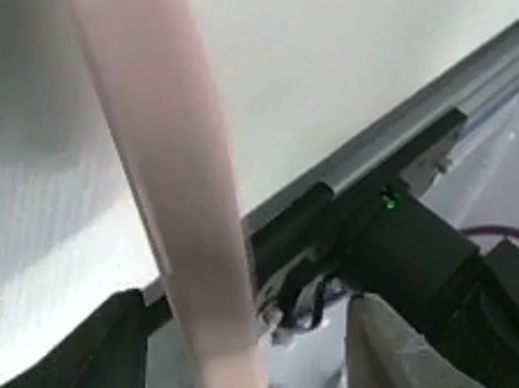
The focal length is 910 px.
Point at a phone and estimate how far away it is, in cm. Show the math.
Pixel: (128, 5)
Edges: (100, 97), (206, 60)
Span in the image = √((206 - 100)² + (97 - 60)²) = 112 px
True span ≈ 1.2 cm
Distance from the camera = focal length × true span / span in the image = 910 × 1.2 / 112 = 9.8 cm
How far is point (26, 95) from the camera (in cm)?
19.7
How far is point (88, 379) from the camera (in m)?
0.10
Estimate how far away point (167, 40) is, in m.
0.10
